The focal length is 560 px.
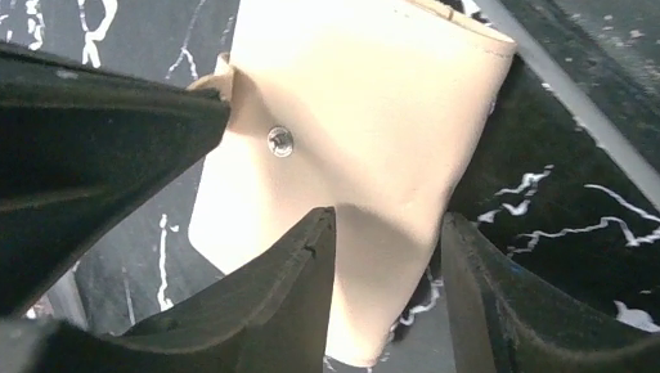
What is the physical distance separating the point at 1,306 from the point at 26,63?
0.050 m

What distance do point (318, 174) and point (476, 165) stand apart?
1.71 inches

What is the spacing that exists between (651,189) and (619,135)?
1.6cm

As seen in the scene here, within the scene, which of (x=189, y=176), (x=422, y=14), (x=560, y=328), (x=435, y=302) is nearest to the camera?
(x=560, y=328)

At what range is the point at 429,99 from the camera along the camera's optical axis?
5.14 inches

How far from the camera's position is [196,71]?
20.8 centimetres

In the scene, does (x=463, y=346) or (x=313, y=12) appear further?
(x=313, y=12)

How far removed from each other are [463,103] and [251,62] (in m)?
0.062

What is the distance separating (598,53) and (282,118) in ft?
0.276

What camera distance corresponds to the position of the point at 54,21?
0.268m

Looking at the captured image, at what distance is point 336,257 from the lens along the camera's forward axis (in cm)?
15.7

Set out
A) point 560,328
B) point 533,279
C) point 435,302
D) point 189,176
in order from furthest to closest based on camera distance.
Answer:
1. point 189,176
2. point 435,302
3. point 533,279
4. point 560,328

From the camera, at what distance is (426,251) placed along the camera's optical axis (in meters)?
0.150

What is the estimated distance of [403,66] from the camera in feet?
0.428

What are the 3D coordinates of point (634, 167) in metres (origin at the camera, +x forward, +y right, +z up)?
(0.120, 0.070, 0.004)

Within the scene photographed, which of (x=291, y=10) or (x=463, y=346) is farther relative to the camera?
(x=291, y=10)

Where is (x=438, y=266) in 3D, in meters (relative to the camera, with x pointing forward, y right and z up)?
(0.157, 0.031, -0.023)

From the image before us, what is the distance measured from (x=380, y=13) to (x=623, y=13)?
57mm

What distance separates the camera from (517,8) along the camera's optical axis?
138 mm

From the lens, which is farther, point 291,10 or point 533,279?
point 291,10

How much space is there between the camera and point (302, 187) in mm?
160

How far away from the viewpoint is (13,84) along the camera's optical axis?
3.99 inches

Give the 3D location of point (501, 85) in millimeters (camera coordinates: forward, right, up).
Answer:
(127, 41, 24)
